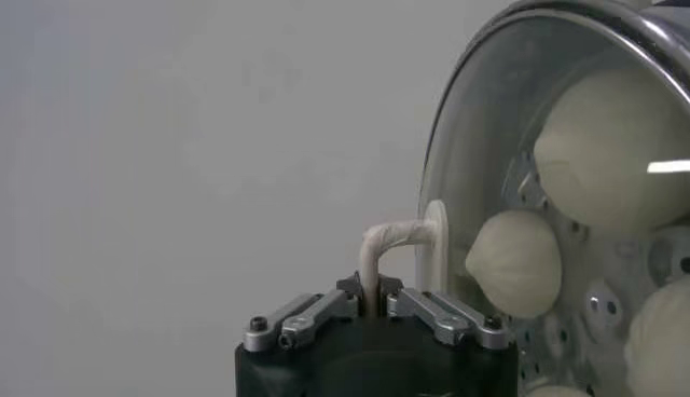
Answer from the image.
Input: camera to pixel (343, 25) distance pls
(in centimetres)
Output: The depth is 43.9 centimeters.
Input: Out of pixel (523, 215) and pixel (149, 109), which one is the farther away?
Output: My answer is pixel (149, 109).
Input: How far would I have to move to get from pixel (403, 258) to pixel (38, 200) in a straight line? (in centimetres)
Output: 46.5 centimeters or so.
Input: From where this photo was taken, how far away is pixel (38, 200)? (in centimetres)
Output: About 43.4 centimeters.
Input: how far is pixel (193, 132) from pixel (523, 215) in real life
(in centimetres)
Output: My estimate is 38.0 centimeters.
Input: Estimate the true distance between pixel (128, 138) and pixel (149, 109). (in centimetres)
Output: approx 4.4 centimeters
